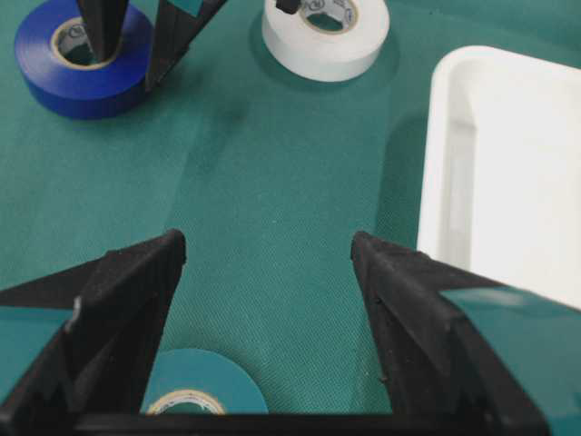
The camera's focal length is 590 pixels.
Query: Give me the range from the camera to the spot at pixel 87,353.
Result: Approximately 86 mm
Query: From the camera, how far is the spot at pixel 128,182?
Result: Approximately 310 mm
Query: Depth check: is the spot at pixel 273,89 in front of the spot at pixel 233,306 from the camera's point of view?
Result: No
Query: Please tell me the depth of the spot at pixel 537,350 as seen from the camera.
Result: Approximately 72 mm
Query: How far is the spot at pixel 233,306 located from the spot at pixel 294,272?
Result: Approximately 36 mm
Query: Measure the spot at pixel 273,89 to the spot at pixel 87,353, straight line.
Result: Approximately 281 mm
